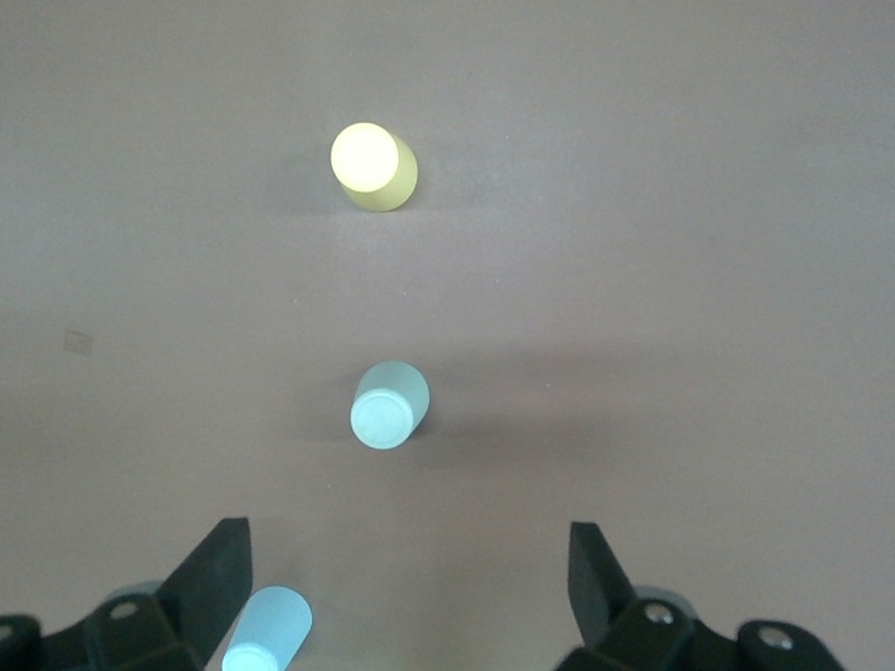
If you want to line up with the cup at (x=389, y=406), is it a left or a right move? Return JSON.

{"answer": "left"}

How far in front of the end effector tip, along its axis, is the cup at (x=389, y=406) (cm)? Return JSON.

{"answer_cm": 31.4}

